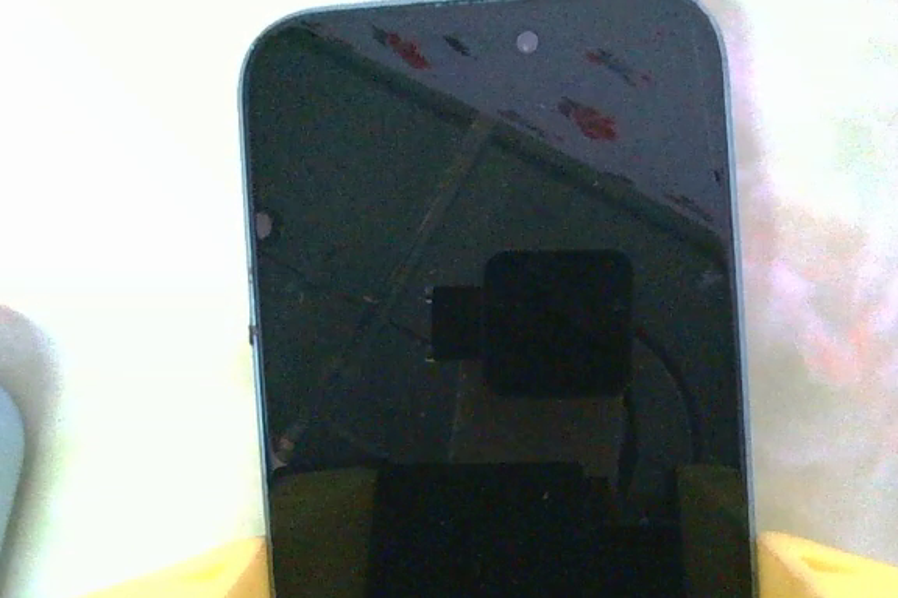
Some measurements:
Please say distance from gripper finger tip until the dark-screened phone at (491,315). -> 0.039 m.
